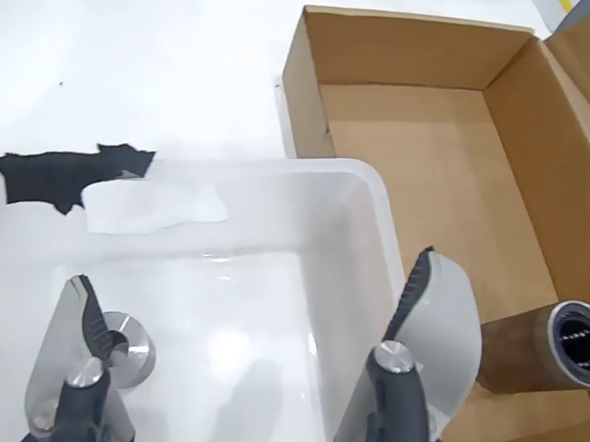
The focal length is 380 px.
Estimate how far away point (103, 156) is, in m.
0.164
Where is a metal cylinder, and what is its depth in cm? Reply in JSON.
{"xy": [548, 336], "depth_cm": 20.7}
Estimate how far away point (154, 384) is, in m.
0.234
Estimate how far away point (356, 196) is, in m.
0.200
